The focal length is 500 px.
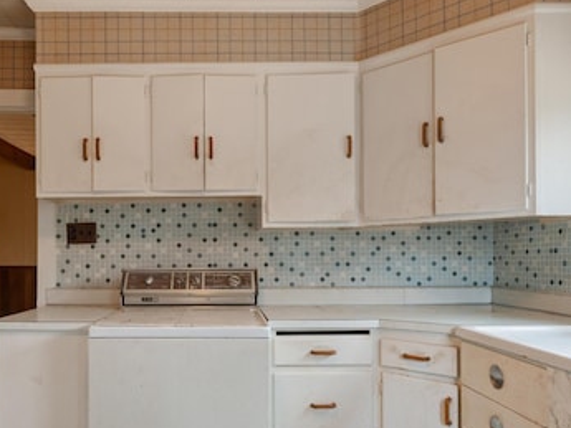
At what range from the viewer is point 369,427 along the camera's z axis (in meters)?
1.90

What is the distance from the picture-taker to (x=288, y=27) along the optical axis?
2385 mm

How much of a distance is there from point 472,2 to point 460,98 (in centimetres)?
37

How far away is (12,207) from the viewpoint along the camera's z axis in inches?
230

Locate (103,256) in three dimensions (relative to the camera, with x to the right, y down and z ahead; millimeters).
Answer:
(-914, 217, 2387)

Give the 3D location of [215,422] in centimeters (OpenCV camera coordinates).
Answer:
(-25, 74, 167)

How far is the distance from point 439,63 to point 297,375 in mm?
1366

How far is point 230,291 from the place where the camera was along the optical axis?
7.75ft

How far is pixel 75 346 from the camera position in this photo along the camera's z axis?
5.63 feet

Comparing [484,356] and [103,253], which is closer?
[484,356]

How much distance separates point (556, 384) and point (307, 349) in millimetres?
848

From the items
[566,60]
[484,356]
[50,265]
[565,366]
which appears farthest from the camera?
[50,265]

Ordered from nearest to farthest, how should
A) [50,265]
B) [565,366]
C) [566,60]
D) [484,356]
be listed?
[565,366] < [484,356] < [566,60] < [50,265]

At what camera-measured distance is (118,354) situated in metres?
1.65

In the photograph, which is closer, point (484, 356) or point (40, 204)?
point (484, 356)

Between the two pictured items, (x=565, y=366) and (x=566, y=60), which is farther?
(x=566, y=60)

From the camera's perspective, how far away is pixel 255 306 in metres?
2.34

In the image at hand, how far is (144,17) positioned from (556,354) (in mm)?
2062

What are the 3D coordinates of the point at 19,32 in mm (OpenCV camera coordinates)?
(-1377, -933, 2510)

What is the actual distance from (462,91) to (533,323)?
3.01ft

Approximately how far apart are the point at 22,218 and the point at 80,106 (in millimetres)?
4368

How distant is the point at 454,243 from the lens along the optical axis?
2.59 m

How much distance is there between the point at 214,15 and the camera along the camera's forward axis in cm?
234
